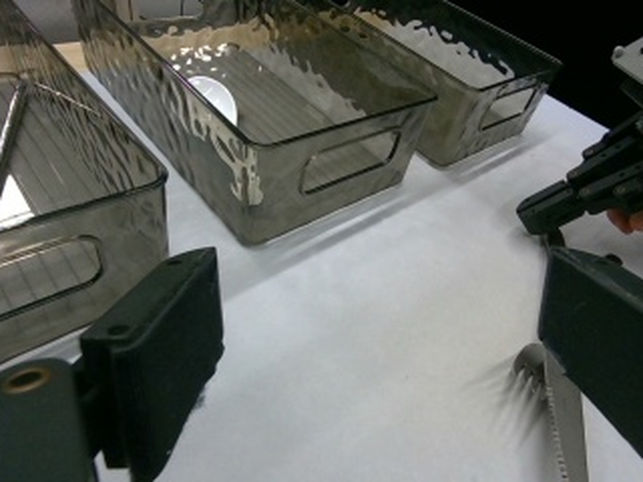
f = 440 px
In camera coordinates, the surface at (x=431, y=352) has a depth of 0.243 metres.
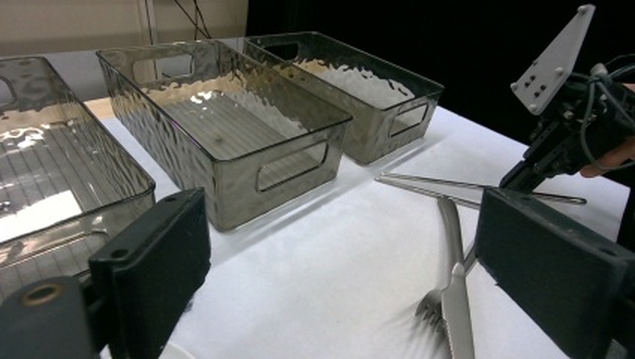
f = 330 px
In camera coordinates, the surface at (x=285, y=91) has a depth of 0.388 metres.
